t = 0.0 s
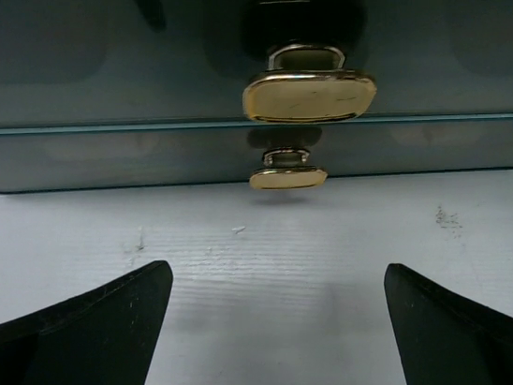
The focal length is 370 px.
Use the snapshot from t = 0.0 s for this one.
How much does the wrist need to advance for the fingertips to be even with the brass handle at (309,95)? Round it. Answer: 2 centimeters.
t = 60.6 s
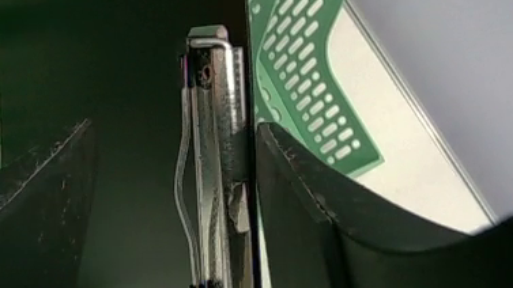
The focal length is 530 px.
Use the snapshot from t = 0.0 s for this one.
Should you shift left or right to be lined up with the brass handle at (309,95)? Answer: Right.
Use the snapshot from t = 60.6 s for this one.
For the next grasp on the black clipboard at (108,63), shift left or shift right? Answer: Left.
